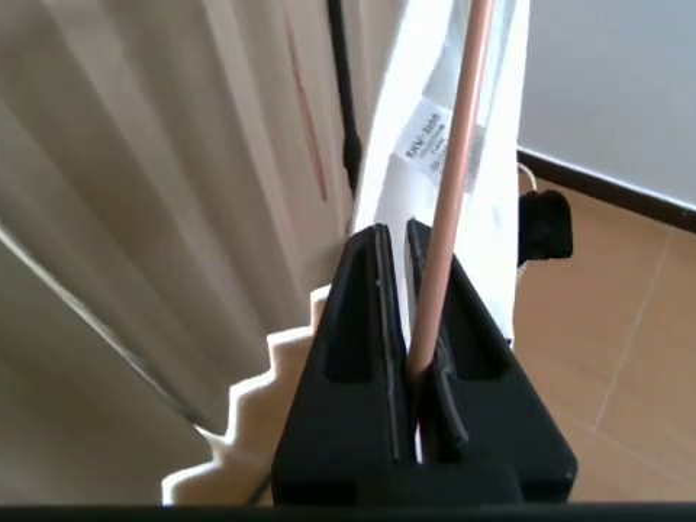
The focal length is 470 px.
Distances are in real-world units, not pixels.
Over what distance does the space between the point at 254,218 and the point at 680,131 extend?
4.203ft

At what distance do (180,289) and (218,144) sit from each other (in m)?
0.32

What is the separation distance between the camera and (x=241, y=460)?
126.0cm

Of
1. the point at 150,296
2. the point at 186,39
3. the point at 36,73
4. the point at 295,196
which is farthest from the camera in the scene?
the point at 295,196

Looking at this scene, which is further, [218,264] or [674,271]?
[674,271]

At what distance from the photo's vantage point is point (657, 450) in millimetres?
1146

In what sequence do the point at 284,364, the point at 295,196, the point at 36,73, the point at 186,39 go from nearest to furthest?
the point at 36,73 → the point at 186,39 → the point at 295,196 → the point at 284,364

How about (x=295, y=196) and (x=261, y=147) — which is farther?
(x=295, y=196)

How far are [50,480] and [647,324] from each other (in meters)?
1.52

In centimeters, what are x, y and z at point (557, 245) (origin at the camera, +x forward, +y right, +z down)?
(116.6, 52.4, -3.8)

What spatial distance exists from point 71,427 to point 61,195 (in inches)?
17.94

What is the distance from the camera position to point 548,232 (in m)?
1.18

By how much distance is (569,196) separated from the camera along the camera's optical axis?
1734 mm

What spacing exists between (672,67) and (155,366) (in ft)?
5.02

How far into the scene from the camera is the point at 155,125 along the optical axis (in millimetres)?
766

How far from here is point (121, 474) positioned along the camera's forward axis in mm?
1046

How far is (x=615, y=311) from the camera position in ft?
4.59

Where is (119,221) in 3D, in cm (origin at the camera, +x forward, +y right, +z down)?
(80.5, -38.6, -6.7)

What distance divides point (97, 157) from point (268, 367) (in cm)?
86.5

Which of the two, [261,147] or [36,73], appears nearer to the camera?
[36,73]

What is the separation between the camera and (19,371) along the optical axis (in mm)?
749

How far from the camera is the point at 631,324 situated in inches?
53.78

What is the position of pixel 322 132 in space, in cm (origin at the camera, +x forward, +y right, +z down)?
(110.3, -5.9, -29.9)
